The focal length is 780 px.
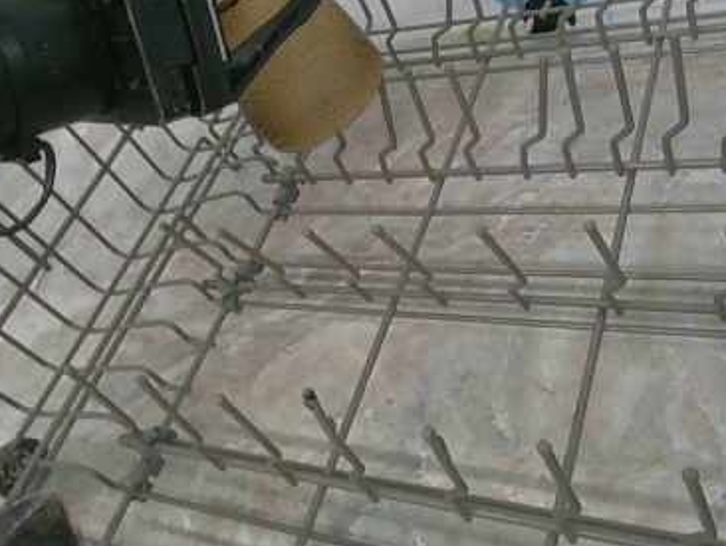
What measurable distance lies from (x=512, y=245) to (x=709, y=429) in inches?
6.02

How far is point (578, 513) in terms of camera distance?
313mm

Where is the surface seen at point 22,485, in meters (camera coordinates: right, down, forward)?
(-0.193, 0.120, 0.453)

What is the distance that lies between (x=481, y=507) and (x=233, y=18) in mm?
239

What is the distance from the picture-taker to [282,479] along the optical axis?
40.6cm

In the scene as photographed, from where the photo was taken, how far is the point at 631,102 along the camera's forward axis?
46.9 centimetres

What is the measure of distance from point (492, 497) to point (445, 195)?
0.203 metres

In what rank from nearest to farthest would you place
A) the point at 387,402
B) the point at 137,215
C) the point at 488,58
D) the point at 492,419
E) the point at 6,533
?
the point at 6,533
the point at 492,419
the point at 387,402
the point at 488,58
the point at 137,215

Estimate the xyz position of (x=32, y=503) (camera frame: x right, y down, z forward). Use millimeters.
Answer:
(-37, 26, 91)

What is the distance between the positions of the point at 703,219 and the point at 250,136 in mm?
358

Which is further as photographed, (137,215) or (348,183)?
(137,215)

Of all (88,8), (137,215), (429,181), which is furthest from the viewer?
(137,215)

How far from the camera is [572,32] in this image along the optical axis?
53.4cm

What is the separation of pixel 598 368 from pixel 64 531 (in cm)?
31.1

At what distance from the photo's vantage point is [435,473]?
0.372 metres

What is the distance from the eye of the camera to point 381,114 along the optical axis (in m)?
0.568

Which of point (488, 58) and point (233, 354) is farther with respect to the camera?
point (488, 58)

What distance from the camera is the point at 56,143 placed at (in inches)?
30.00

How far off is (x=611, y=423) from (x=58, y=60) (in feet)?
0.896

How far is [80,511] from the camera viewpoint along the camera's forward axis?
1.471ft

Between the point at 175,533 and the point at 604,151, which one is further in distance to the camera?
the point at 604,151

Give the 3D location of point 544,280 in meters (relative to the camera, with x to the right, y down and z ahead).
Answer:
(0.098, 0.004, 0.414)

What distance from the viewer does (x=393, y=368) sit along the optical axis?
0.421 m
